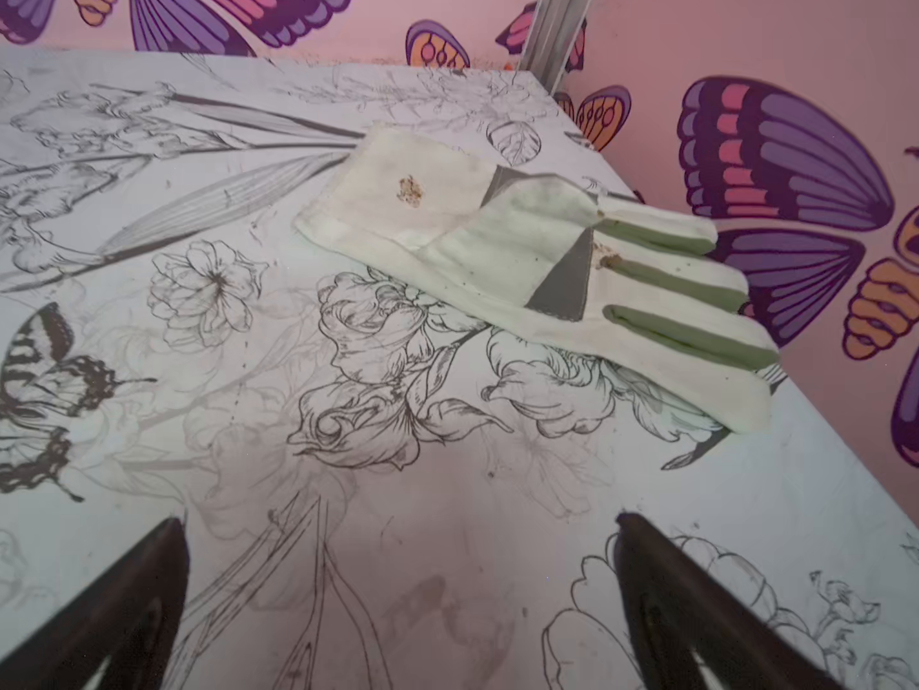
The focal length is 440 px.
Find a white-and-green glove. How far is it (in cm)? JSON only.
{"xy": [529, 264], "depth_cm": 21.6}
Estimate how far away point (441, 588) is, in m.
0.15
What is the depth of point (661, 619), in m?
0.08
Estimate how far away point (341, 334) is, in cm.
20.8
